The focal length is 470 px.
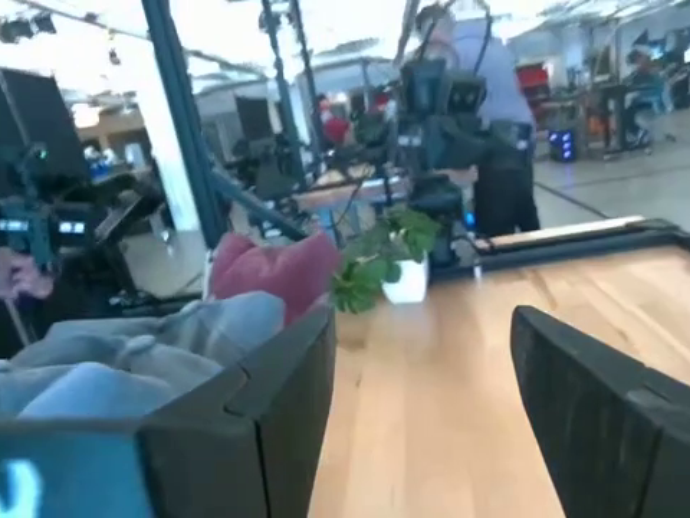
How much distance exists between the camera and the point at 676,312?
516mm

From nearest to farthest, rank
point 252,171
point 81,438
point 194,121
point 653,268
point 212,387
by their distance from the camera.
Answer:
1. point 81,438
2. point 212,387
3. point 653,268
4. point 194,121
5. point 252,171

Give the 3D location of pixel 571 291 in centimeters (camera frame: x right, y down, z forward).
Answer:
(31.3, 4.5, 62.7)

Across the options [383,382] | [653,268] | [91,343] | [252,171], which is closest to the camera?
[91,343]

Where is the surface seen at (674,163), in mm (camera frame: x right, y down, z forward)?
(3650, -1059, 4936)

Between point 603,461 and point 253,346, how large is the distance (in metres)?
0.285

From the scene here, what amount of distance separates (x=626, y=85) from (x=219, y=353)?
6228mm

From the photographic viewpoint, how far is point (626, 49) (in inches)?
199.31

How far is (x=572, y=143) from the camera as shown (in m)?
5.491

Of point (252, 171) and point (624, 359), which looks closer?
point (624, 359)

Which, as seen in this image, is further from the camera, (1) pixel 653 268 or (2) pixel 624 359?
(1) pixel 653 268

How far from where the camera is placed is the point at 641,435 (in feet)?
0.190

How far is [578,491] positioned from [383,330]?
1.819 ft

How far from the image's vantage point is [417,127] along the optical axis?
55.4 centimetres

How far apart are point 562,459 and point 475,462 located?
1.034 ft

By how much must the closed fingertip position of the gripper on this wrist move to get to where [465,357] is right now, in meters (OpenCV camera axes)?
(0.118, 0.092, 0.411)

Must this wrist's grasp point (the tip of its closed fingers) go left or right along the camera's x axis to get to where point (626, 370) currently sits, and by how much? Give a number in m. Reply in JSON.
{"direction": "right", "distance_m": 0.027}

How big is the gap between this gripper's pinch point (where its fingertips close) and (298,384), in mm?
35

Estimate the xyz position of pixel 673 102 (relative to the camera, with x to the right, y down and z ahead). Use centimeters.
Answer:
(376.3, -178.9, 511.0)

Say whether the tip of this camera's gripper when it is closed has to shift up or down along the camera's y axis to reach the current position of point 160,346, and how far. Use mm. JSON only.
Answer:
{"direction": "down", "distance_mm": 36}

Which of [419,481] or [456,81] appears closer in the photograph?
[419,481]

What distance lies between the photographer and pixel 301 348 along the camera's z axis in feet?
0.288

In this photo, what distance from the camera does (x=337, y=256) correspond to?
0.568 m

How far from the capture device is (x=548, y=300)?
61.6 cm

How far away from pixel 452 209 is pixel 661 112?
5.866 meters

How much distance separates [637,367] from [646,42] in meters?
6.418

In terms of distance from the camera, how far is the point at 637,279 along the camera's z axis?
62.0 cm
